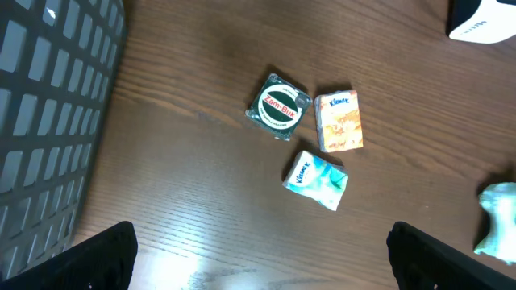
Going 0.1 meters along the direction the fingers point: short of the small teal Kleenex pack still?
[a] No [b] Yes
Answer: [b]
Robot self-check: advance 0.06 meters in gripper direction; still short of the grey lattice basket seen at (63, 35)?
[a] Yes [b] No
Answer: [a]
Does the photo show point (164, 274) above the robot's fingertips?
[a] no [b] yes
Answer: [a]
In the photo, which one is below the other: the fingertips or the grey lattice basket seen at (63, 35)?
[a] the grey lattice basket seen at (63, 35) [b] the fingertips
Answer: [b]
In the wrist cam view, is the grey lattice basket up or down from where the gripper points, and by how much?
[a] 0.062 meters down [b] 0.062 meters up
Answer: [b]
